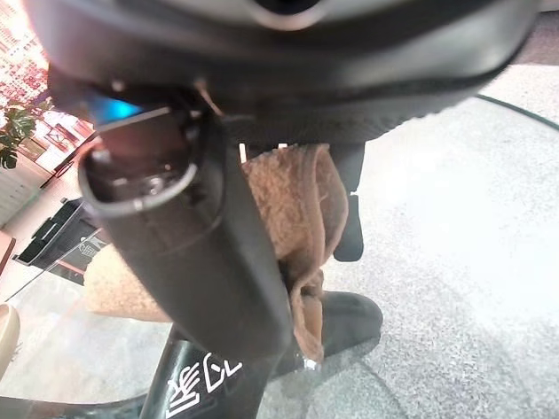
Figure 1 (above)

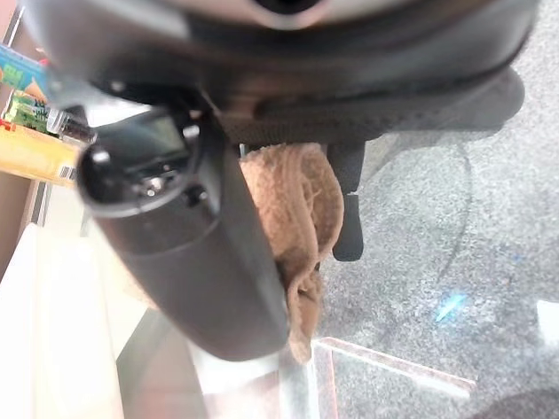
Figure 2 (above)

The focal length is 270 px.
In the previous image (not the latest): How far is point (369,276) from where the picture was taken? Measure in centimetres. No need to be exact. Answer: 54cm
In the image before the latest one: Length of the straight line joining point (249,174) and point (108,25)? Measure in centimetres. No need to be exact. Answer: 5cm
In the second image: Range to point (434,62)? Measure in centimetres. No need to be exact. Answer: 5cm
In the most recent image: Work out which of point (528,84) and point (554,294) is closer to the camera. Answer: point (554,294)
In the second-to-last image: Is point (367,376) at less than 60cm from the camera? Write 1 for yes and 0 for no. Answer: 1
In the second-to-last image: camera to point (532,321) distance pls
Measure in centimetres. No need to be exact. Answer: 37cm
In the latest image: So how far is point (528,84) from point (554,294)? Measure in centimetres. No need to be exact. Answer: 32cm
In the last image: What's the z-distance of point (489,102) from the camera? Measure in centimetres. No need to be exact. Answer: 39cm
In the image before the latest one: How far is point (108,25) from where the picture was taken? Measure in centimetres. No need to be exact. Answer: 4cm
